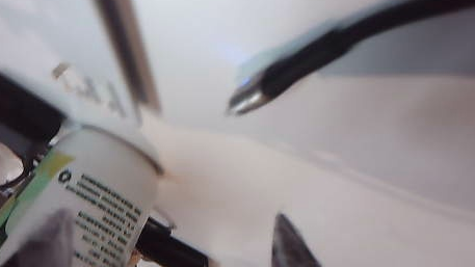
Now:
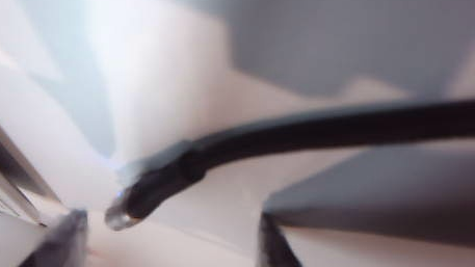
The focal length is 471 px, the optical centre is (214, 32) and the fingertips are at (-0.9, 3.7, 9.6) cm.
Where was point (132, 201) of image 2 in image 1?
[266, 80]
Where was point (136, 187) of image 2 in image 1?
[271, 69]
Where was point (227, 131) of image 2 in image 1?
[375, 4]
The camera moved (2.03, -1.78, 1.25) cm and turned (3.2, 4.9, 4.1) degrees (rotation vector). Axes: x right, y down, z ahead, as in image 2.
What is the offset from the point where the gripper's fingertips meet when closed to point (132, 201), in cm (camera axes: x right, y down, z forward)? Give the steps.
In image 1: (266, 80)
Lens distortion: small
Without the rotation = (266, 80) rotated by (-3.2, -4.9, -4.1) degrees = (230, 104)
Disparity in x = 230 - 132 = 98 px
Pixels from centre = 230 - 214 = 16 px
Depth = (focal length * move right - pixels from centre * move ahead) / disparity = (471 * 2.03 - 16 * 1.25) / 98 = (956.13 - 20) / 98 = 936.13 / 98 = 9.6 cm
Right of the camera = (x - centre x) * depth / focal length = (132 - 214) * 9.6 / 471 = -1.7 cm
Down from the camera = (y - centre y) * depth / focal length = (201 - 32) * 9.6 / 471 = 3.4 cm
Offset = (right, down, depth) - fingertips = (-1.7, 3.4, 9.6) - (-0.9, 3.7, 9.6) = (-0.8, -0.3, 0.0) cm
Between the fingers? yes
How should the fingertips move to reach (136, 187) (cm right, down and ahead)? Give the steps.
In image 1: (271, 69)
Lens distortion: small
Without the rotation = (271, 69) rotated by (-3.2, -4.9, -4.1) degrees = (234, 93)
Disparity in x = 234 - 136 = 98 px
Pixels from centre = 234 - 214 = 20 px
Depth = (focal length * move right - pixels from centre * move ahead) / disparity = (471 * 2.03 - 20 * 1.25) / 98 = (956.13 - 25) / 98 = 931.13 / 98 = 9.5 cm
Right of the camera = (x - centre x) * depth / focal length = (136 - 214) * 9.5 / 471 = -1.6 cm
Down from the camera = (y - centre y) * depth / focal length = (187 - 32) * 9.5 / 471 = 3.1 cm
Offset = (right, down, depth) - fingertips = (-1.6, 3.1, 9.5) - (-0.9, 3.7, 9.6) = (-0.7, -0.6, -0.1) cm
Between the fingers? yes
